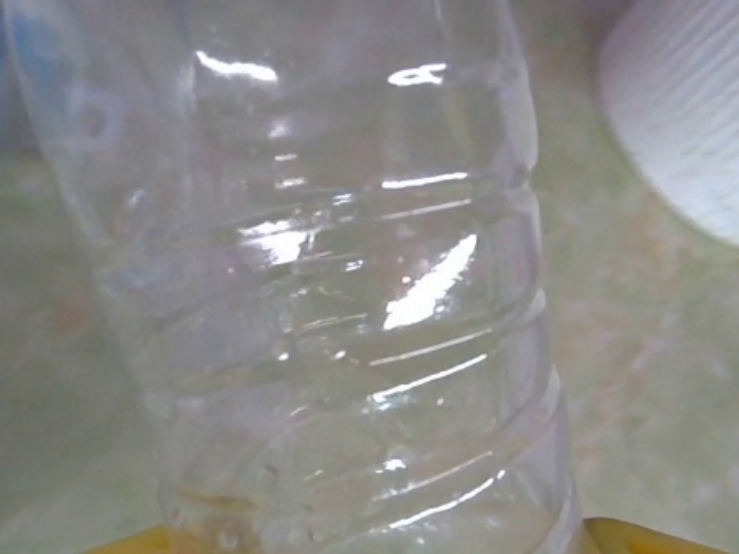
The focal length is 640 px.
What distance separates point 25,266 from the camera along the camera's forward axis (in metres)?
0.25

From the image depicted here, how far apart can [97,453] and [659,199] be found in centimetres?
40.3

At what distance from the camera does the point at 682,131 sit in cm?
42.5

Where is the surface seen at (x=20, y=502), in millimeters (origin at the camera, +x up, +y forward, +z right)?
(-74, 211, -114)

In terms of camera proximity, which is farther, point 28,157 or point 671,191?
point 671,191

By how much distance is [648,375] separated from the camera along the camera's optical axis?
366mm

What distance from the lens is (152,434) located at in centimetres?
23.8

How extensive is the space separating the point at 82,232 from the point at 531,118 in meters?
0.29

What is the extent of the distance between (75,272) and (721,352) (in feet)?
1.25

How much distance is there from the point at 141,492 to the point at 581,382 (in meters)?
0.23

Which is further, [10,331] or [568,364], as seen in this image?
[568,364]

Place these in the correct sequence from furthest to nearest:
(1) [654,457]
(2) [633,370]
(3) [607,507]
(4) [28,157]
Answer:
(2) [633,370] → (1) [654,457] → (3) [607,507] → (4) [28,157]

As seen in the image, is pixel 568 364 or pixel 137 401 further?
pixel 568 364

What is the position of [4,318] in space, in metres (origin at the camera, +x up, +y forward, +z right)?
(-0.015, 0.236, -0.131)

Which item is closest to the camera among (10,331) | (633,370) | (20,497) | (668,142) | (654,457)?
(20,497)

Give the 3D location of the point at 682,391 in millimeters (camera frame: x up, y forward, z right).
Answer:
(-69, 373, 189)

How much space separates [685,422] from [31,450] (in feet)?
1.09

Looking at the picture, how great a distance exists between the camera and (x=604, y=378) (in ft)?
1.15

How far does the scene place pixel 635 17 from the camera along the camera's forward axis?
468 millimetres

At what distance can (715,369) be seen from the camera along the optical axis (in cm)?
39.6

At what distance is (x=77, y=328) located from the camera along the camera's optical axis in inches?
9.66

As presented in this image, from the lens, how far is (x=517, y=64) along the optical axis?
0.45 meters

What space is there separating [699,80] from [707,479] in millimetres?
251
